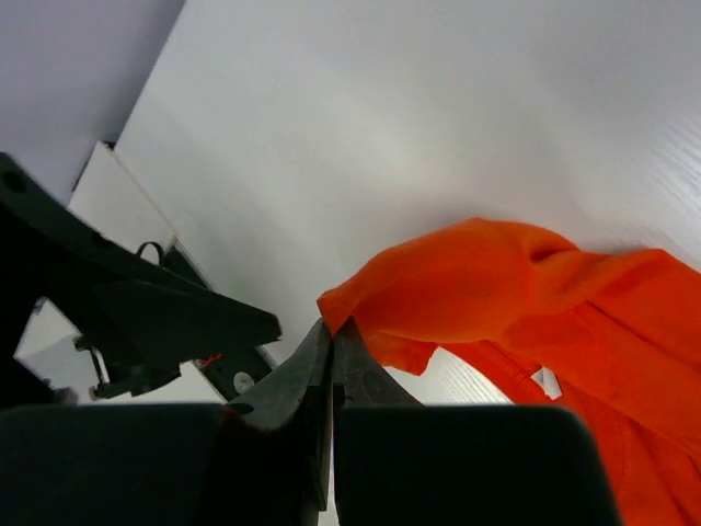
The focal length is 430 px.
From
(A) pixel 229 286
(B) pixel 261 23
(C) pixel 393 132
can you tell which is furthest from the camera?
(A) pixel 229 286

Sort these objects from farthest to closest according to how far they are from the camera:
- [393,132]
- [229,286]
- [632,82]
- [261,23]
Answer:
[229,286] → [261,23] → [393,132] → [632,82]

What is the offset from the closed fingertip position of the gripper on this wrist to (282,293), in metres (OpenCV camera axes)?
(-0.072, 0.010, 0.324)

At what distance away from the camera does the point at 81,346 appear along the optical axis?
0.369m

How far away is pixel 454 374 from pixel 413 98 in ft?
0.824

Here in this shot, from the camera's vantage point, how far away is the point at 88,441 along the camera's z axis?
0.032 metres

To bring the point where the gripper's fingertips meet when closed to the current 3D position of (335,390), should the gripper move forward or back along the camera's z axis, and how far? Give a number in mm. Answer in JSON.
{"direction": "back", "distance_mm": 65}

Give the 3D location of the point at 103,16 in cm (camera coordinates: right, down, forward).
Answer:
(-26.2, -26.2, 44.9)

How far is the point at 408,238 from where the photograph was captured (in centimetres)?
40.0

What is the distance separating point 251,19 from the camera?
448mm

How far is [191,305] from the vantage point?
0.573ft

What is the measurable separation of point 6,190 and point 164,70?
0.447 meters

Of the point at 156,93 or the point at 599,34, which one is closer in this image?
the point at 599,34

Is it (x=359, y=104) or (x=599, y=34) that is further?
(x=359, y=104)

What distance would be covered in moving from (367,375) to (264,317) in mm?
107

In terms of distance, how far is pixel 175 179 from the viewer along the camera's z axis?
525mm

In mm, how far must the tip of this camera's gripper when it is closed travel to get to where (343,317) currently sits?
14

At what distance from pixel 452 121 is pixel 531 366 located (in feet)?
0.714

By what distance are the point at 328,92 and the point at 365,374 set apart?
14.95 inches

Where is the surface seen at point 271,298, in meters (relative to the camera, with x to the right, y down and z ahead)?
(-0.090, 0.036, 0.480)

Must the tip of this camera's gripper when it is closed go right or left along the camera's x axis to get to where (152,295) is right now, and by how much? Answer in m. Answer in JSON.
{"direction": "left", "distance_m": 0.073}

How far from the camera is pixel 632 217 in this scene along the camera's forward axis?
0.318 meters

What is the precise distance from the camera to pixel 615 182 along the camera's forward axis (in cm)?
32.0

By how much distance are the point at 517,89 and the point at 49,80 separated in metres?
0.481

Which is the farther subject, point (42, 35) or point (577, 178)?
point (42, 35)

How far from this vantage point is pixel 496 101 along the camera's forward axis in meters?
0.351

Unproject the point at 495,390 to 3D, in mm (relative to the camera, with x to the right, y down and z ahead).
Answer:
(126, 110, 381)
